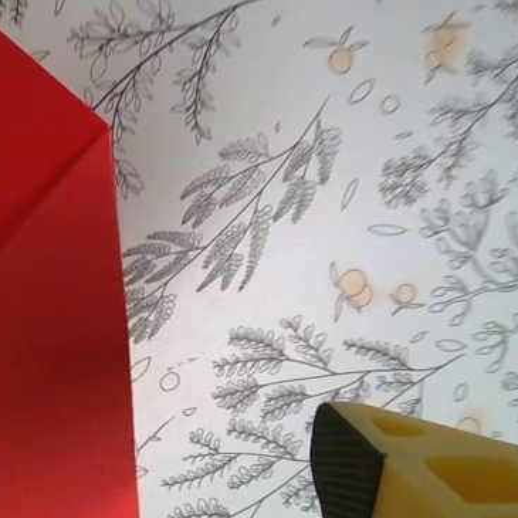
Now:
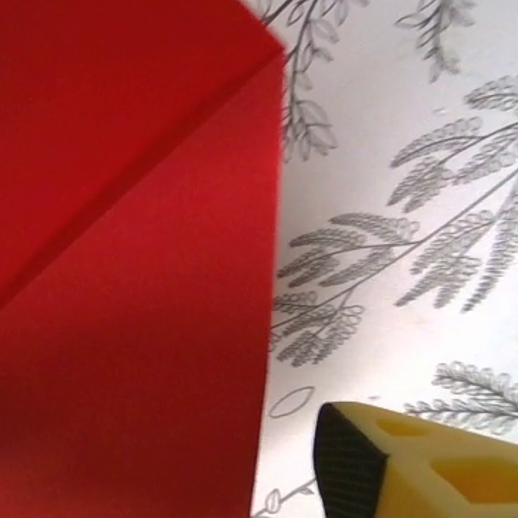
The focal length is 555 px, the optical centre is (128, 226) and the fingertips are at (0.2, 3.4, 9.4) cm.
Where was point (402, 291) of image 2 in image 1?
[199, 281]
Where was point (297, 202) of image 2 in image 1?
[124, 226]
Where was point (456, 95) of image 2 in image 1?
[212, 152]
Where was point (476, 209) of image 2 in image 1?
[235, 222]
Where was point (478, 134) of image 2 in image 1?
[229, 175]
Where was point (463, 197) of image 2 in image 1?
[226, 216]
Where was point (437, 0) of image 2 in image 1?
[193, 96]
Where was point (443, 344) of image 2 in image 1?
[230, 315]
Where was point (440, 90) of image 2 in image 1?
[202, 149]
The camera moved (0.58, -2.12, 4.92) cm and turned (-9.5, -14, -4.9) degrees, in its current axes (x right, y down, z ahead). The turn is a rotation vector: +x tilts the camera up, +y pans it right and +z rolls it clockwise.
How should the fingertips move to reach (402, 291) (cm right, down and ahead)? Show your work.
Same point in image 1: (199, 281)
Lens distortion: small
Without the rotation = (199, 281) rotated by (9.5, 14, 4.9) degrees = (343, 201)
Parallax in y = 201 - 291 = -90 px
Pixels from centre = 201 - 226 = -25 px
Depth = (focal length × move down - pixels from centre × move ahead) / parallax = (555 × (-2.12) - (-25) × 4.92) / (-90) = (-1176.6 - (-123)) / (-90) = -1053.6 / (-90) = 11.7 cm
Right of the camera = (x - centre x) × depth / focal length = (402 - 128) × 11.7 / 555 = 5.8 cm
Down from the camera = (y - centre y) × depth / focal length = (291 - 226) × 11.7 / 555 = 1.4 cm
From the fingertips = (right, down, depth) - fingertips = (5.8, 1.4, 11.7) - (0.2, 3.4, 9.4) = (5.6, -2.0, 2.3) cm
Between the fingers? no
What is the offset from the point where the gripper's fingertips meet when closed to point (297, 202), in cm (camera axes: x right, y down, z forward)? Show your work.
Same point in image 1: (124, 226)
Lens distortion: small
Without the rotation = (124, 226) rotated by (9.5, 14, 4.9) degrees = (267, 137)
Parallax in y = 137 - 202 = -65 px
Pixels from centre = 137 - 226 = -89 px
Depth = (focal length × move down - pixels from centre × move ahead) / parallax = (555 × (-2.12) - (-89) × 4.92) / (-65) = (-1176.6 - (-437.88)) / (-65) = -738.72 / (-65) = 11.4 cm
Right of the camera = (x - centre x) × depth / focal length = (297 - 128) × 11.4 / 555 = 3.5 cm
Down from the camera = (y - centre y) × depth / focal length = (202 - 226) × 11.4 / 555 = -0.5 cm
From the fingertips = (right, down, depth) - fingertips = (3.5, -0.5, 11.4) - (0.2, 3.4, 9.4) = (3.3, -3.9, 2.0) cm
Between the fingers? no
